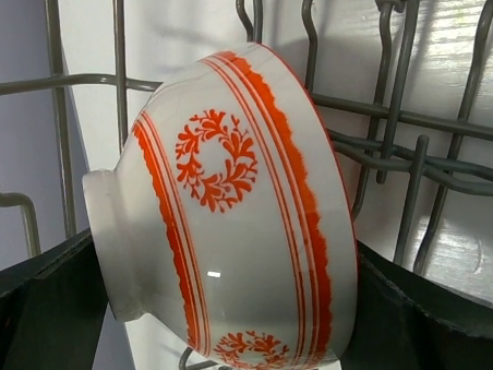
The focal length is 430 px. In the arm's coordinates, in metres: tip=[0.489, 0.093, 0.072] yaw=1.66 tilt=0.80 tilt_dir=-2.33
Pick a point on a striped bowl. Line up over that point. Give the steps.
Striped bowl: at (220, 218)
Spot straight below the gripper: (220, 233)
Offset right in the picture: about 0.029 m
Offset up in the picture: about 0.025 m
Picture right, in the arm's axes = (cos(yaw), sin(yaw)) = (cos(1.66), sin(1.66)) = (-0.089, 0.996)
Picture up, in the arm's axes = (-sin(yaw), cos(yaw)) = (-0.996, -0.089)
Move = offset right * picture right + offset up * picture up = 0.029 * (-0.089, 0.996) + 0.025 * (-0.996, -0.089) = (-0.027, 0.027) m
Target = tip + move = (0.489, 0.093) + (-0.027, 0.027) = (0.462, 0.120) m
Distance to move = sqrt((-0.027)^2 + 0.027^2) = 0.038 m
Lined up to begin with (within 0.02 m)? 0.038 >= 0.02, so no
